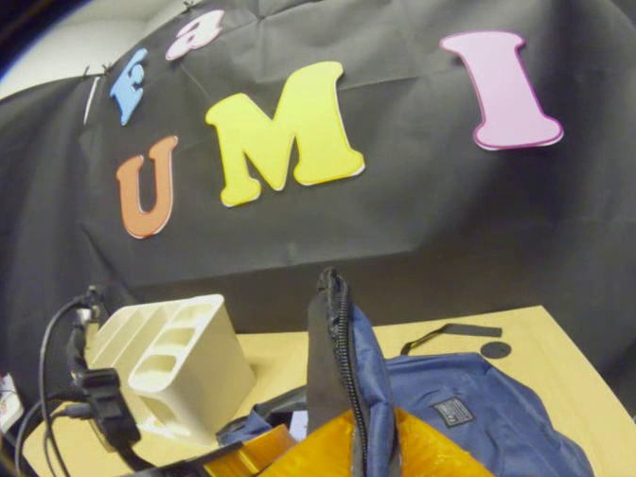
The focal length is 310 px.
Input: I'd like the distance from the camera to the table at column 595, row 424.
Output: 18.8 cm
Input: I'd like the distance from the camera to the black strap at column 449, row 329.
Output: 55.1 cm
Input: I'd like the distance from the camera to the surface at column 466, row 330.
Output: 52.9 cm
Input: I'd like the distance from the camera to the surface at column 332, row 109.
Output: 58.4 cm
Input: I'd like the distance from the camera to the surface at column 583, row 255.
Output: 43.2 cm
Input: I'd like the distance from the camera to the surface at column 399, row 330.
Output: 60.4 cm
